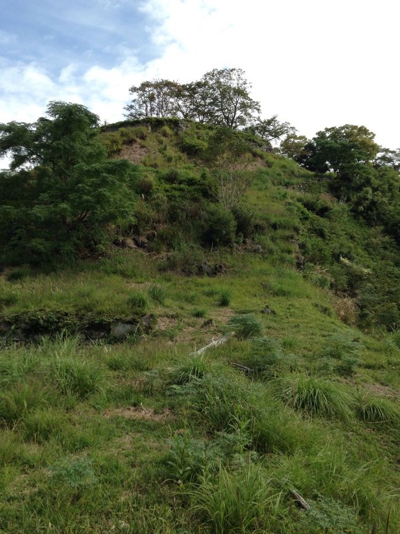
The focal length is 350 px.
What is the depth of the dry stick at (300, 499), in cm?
260.5
